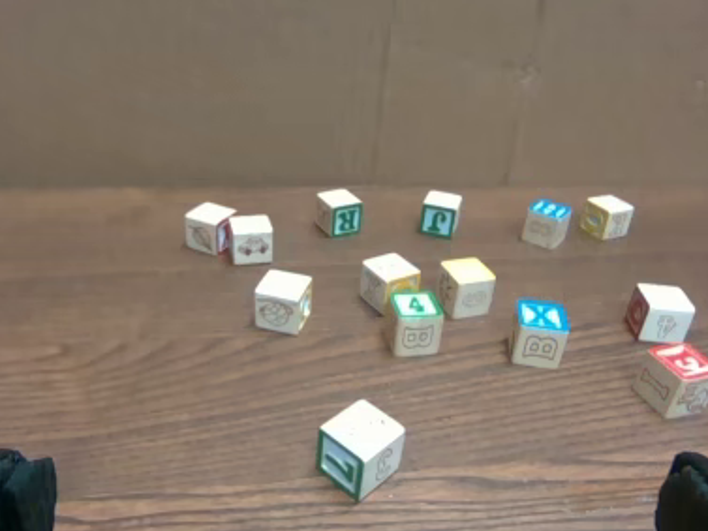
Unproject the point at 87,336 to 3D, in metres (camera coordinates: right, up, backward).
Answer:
(-0.171, -0.046, -0.383)

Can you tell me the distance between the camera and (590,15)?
0.595m

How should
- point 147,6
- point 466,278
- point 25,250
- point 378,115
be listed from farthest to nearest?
point 378,115
point 147,6
point 25,250
point 466,278

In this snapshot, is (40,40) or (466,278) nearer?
(466,278)

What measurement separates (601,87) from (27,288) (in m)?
0.565

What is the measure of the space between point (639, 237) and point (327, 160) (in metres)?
0.307

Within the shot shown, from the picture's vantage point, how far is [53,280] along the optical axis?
437 mm

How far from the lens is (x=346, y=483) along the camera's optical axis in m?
0.291

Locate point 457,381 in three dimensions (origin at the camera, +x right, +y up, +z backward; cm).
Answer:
(6.3, -7.1, -37.5)

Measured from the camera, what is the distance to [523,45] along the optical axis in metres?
0.598

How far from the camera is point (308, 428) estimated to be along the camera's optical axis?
0.330 m

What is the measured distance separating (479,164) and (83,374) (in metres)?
0.453

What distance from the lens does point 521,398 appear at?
366mm

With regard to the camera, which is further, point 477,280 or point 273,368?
point 477,280

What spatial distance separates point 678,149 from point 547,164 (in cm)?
15.3

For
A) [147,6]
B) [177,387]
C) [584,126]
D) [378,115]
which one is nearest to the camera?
[177,387]

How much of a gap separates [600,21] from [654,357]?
0.379 m

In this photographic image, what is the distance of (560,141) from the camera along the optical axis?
0.657 metres

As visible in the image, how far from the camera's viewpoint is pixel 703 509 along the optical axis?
0.273 ft

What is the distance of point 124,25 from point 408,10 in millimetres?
257

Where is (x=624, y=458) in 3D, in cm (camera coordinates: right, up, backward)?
(14.5, -10.4, -33.0)

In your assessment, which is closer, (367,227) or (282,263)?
(282,263)

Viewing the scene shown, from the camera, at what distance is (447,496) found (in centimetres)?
29.8
